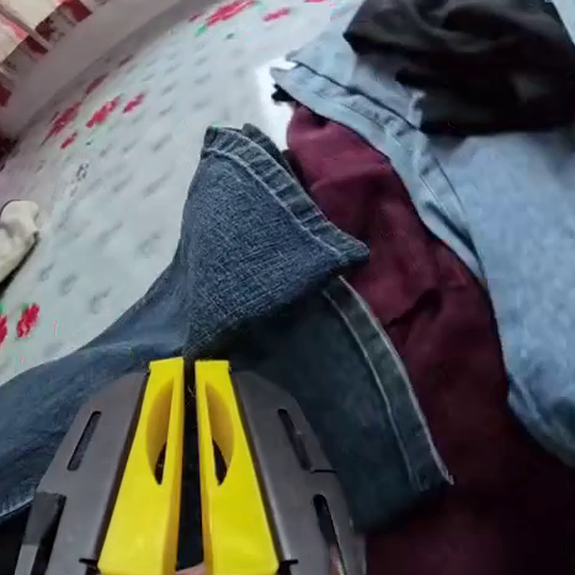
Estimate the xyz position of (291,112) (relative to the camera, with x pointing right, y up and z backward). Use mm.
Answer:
(22, 306, -593)

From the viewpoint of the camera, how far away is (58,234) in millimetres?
723

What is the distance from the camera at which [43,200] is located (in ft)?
2.956

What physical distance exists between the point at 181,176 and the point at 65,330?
1.164ft

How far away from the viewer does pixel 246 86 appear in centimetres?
70.8

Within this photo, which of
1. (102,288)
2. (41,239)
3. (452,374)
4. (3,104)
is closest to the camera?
(452,374)

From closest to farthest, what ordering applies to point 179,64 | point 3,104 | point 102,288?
point 102,288
point 179,64
point 3,104

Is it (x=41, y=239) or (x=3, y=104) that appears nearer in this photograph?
(x=41, y=239)

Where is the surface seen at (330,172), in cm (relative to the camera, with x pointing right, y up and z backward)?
(5.5, 13.3, -41.1)

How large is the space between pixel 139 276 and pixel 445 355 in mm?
438

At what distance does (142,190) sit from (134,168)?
0.108 m

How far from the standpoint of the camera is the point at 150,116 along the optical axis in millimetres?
835

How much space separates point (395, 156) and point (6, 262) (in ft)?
2.979

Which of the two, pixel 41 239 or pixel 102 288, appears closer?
pixel 102 288

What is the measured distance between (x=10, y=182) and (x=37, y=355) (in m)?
1.213

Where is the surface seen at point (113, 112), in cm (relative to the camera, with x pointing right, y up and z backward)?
(-51.7, 60.9, -99.5)

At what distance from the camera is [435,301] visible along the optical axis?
0.300 m

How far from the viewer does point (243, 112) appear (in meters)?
0.652

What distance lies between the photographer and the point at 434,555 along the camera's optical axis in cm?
19.8

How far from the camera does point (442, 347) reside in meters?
0.270

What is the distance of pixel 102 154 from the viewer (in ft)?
2.775

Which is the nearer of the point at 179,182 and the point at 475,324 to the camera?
the point at 475,324

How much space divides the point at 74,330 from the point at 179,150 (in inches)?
16.30
